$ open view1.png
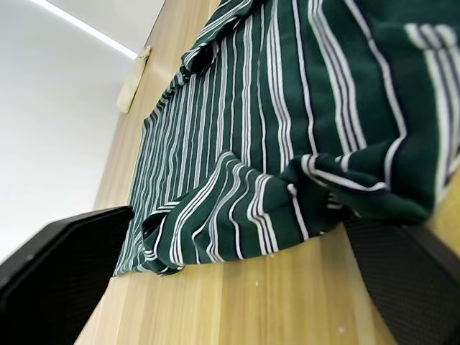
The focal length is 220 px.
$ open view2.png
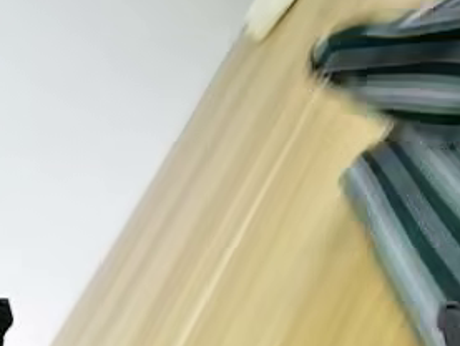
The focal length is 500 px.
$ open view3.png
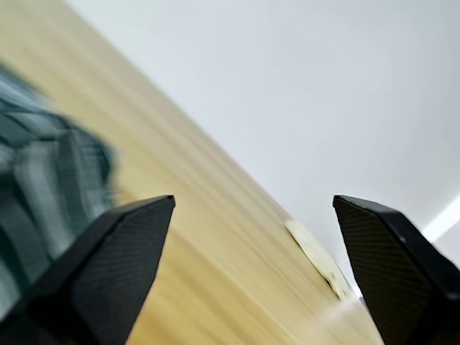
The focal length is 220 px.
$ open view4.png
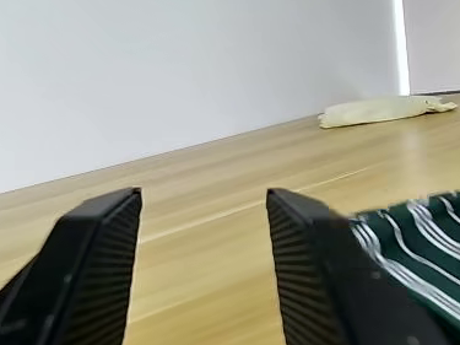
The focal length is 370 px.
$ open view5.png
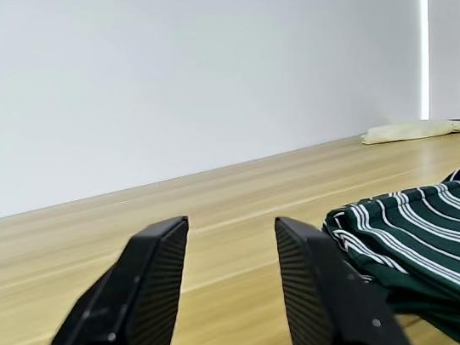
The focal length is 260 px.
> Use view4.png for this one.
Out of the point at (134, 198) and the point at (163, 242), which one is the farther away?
The point at (163, 242)
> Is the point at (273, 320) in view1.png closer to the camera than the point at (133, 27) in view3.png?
Yep
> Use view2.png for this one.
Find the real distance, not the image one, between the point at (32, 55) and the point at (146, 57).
Roughly 15.2 centimeters
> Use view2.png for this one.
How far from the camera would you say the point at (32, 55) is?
Roughly 65.6 centimeters
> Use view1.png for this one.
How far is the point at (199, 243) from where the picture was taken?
Roughly 14.1 centimeters
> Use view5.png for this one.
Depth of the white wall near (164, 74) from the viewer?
Roughly 58.0 centimeters
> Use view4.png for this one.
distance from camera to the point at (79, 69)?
Roughly 58.3 centimeters
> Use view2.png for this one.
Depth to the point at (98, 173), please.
Roughly 66.6 centimeters
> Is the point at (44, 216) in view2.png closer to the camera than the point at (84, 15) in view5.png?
Nope
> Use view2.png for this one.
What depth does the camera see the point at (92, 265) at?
Roughly 64.2 centimeters
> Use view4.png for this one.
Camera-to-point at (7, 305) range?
Roughly 5.7 centimeters
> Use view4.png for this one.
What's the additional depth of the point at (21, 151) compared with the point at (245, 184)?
Roughly 13.4 centimeters
